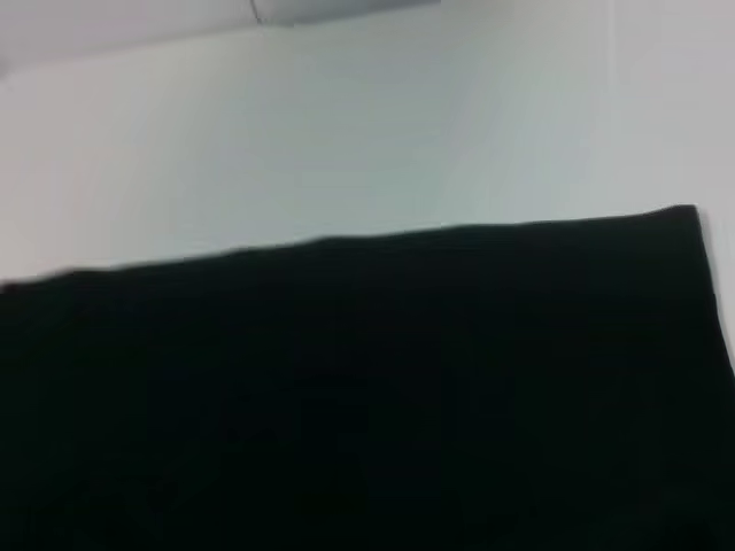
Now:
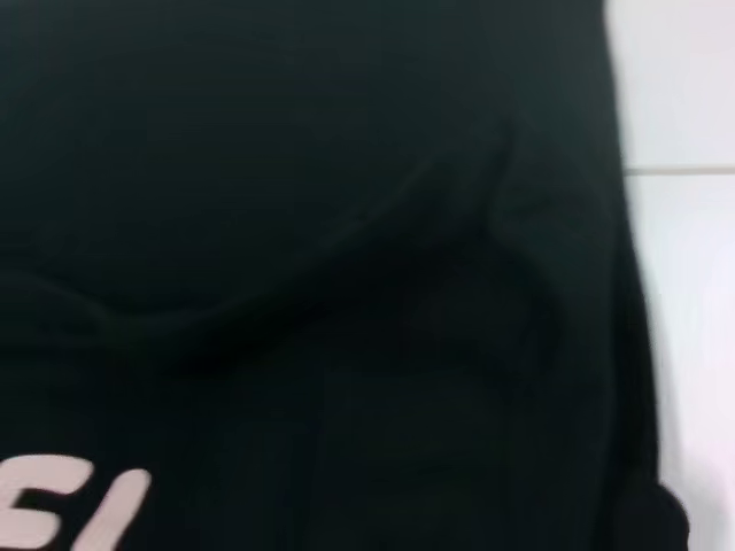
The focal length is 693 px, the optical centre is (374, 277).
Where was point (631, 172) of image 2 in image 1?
out of view
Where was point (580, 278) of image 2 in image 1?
out of view
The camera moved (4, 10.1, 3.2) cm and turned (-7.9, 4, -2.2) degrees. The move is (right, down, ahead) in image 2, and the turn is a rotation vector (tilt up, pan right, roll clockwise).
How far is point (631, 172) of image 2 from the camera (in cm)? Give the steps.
Same point in image 1: out of view, so can't triangulate
Estimated depth ≈ 28.1 cm
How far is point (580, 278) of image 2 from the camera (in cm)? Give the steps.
Same point in image 1: out of view, so can't triangulate
Estimated depth ≈ 23.7 cm
